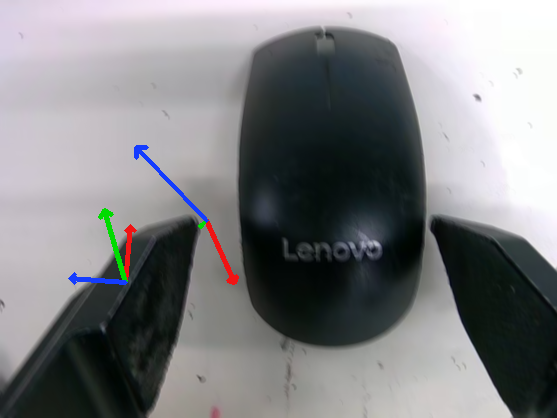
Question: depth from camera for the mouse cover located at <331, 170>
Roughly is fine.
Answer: 93 millimeters.

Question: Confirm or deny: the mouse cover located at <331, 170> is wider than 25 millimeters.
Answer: Yep.

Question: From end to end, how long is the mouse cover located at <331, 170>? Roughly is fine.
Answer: 106 millimeters.

